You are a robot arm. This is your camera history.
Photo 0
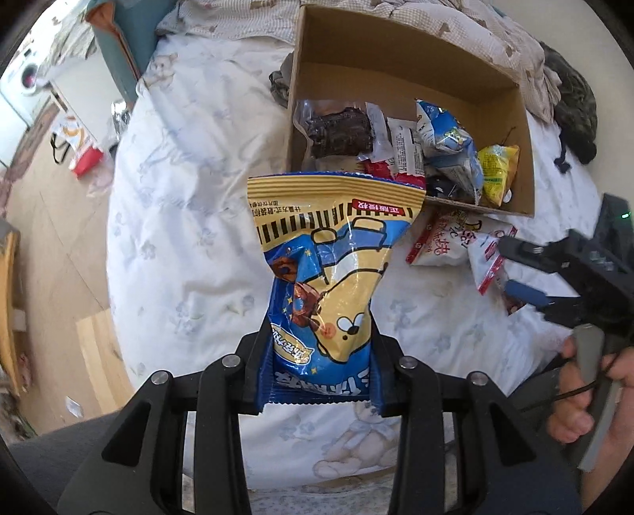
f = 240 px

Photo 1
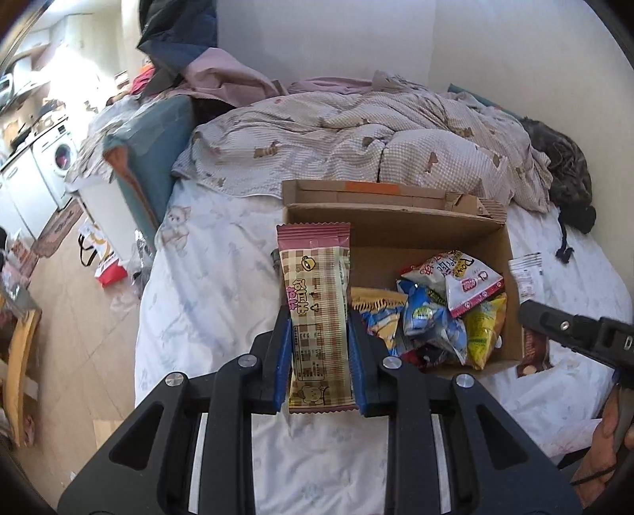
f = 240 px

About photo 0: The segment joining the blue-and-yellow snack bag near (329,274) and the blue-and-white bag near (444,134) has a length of 19.1 cm.
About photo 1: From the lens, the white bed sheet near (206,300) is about 33.2 cm away.
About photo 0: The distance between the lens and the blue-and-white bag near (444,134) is 18.7 cm.
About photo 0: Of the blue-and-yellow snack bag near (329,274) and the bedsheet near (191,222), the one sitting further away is the bedsheet.
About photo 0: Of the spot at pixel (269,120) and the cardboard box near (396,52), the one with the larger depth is the spot at pixel (269,120).
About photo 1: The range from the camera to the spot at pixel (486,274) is 24.7 cm.
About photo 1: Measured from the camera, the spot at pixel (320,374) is 10.7 cm away.
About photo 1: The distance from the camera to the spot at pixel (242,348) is 29.1 cm.
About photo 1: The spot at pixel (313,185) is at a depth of 40.9 cm.
